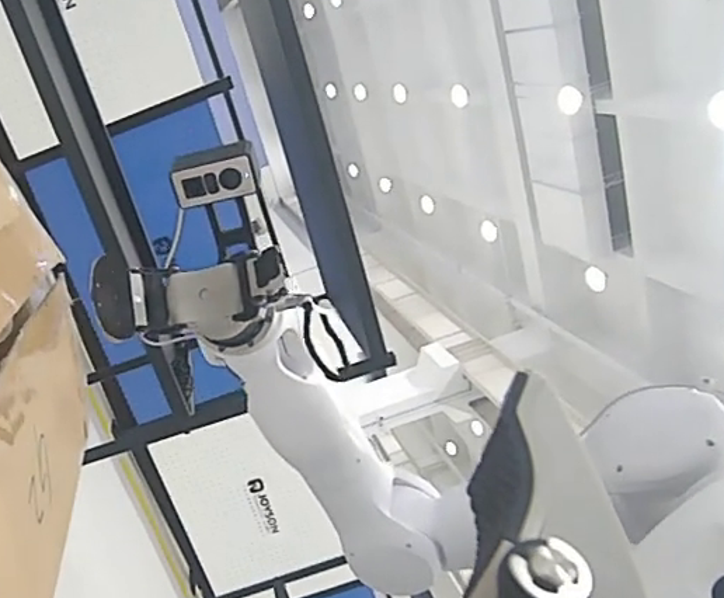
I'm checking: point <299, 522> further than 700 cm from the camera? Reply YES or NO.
NO
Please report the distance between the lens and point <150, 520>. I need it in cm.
It's 347 cm away.
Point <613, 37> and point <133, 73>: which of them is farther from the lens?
Point <613, 37> lies farther out.
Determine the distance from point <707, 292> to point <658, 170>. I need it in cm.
That's roughly 92 cm.
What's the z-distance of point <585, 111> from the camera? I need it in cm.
About 554 cm.
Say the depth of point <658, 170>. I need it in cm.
Around 529 cm.
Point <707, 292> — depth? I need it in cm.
Looks like 532 cm.
